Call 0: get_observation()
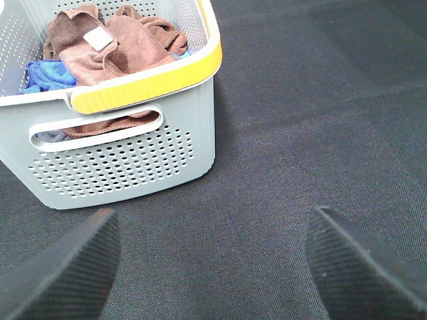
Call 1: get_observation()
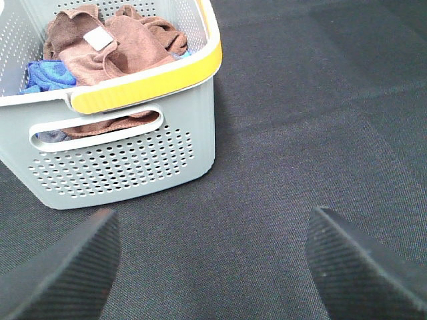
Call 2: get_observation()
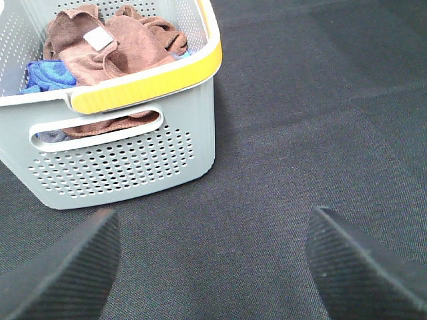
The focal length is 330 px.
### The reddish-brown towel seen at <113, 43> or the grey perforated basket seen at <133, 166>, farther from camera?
the reddish-brown towel

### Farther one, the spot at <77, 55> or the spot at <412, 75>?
the spot at <412, 75>

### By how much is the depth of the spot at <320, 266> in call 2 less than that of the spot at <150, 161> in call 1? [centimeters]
26.3 cm

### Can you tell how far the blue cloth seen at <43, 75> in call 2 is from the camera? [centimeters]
47.1 cm

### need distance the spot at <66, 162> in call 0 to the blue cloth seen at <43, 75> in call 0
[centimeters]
19.8 cm

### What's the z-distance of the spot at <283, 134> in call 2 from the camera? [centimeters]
48.2 cm

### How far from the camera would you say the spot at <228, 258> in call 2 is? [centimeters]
36.8 cm

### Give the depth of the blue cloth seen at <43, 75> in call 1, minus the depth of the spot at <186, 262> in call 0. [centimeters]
10.4 cm

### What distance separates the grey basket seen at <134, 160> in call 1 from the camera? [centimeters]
36.4 cm

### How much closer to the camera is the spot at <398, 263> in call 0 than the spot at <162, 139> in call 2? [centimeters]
27.0 cm

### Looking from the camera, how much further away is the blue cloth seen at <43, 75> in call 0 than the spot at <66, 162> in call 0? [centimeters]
13.1 cm

